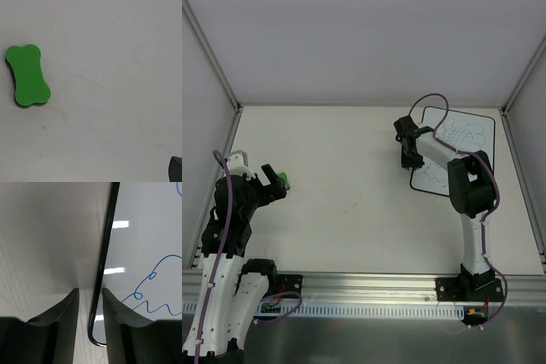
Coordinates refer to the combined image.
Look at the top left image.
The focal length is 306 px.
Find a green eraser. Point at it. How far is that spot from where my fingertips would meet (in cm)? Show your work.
Where the fingertips would meet: pixel (79, 163), depth: about 14.9 cm
Green eraser: pixel (27, 76), depth: about 35.4 cm
Ahead = object depth - fingertip depth = 35.4 - 14.9 = 20.5 cm
Right of the fingertips: about -6.2 cm
Down from the fingertips: about -7.7 cm
Straight-line distance = sqrt(ahead^2 + right^2 + down^2) = sqrt(20.5^2 + (-6.2)^2 + (-7.7)^2) = 22.8 cm
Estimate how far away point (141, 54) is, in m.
0.419
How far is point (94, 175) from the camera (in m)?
0.362
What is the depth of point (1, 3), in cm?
37.8
